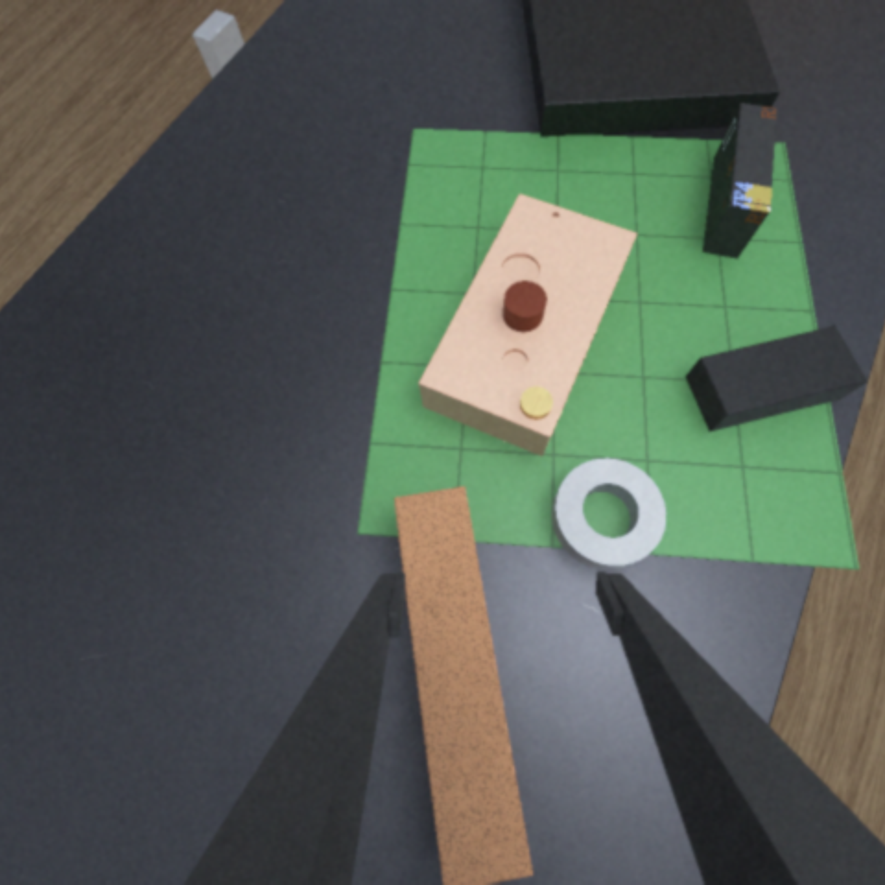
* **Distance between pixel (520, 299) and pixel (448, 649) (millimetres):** 198
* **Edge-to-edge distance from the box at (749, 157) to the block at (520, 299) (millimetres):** 59
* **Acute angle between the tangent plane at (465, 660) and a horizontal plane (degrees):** 0
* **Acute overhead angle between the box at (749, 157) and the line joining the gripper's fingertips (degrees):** 76
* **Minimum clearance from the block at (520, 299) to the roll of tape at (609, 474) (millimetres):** 21
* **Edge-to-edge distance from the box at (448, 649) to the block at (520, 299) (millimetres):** 49
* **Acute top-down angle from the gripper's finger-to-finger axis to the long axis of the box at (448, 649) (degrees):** 81
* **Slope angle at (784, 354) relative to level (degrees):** 0
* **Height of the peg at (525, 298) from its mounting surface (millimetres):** 17
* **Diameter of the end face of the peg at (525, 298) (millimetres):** 26
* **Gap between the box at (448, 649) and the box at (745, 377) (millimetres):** 161
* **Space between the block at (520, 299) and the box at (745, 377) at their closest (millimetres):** 65
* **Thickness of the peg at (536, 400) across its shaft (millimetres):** 18
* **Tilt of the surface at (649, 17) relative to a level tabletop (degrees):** 0
